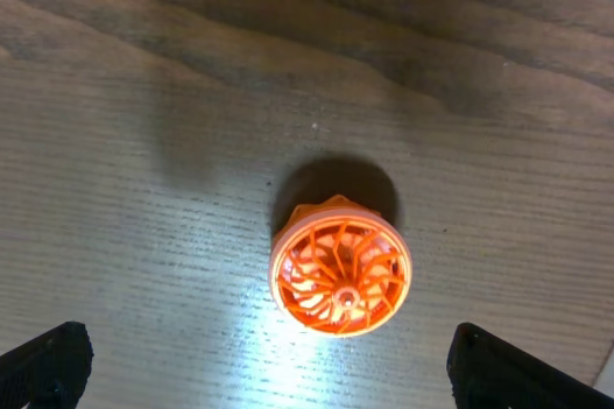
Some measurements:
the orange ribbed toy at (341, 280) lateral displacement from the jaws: right 2.8 cm
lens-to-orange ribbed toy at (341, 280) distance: 13.1 cm
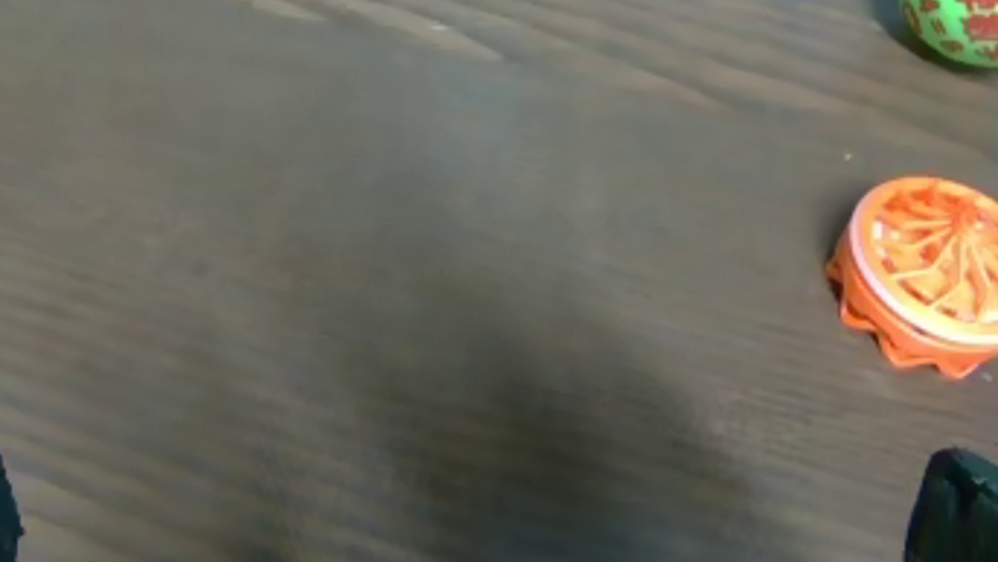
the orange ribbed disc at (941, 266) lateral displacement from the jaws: right 12.8 cm
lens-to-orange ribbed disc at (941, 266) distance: 24.3 cm
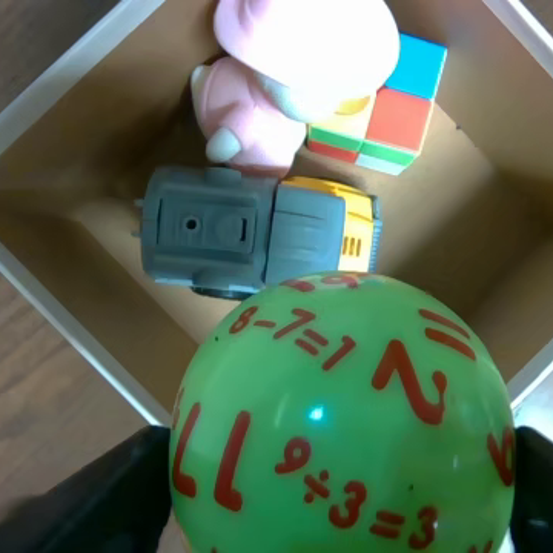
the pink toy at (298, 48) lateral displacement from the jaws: left 1.1 cm
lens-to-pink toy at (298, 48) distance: 16.9 cm
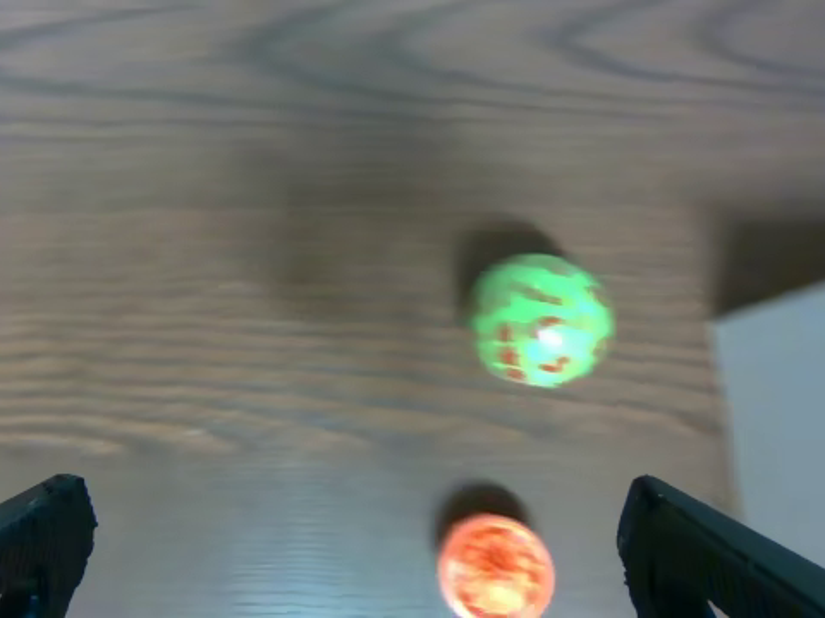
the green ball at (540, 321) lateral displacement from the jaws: right 8.7 cm
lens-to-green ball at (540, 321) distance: 25.1 cm
